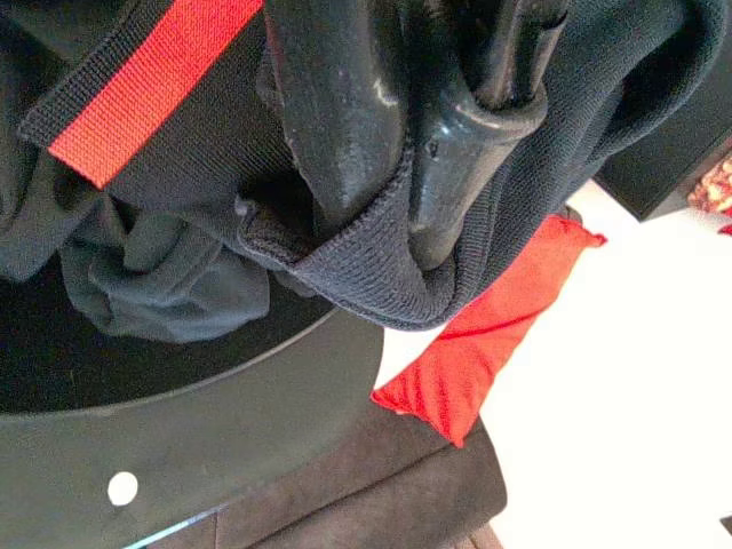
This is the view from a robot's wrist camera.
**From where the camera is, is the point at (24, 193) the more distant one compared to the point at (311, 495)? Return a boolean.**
False

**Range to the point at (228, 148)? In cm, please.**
10.1

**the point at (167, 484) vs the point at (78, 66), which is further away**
point at (167, 484)

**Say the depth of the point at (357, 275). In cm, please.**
6.8

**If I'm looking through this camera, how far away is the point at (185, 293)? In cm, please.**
18.8

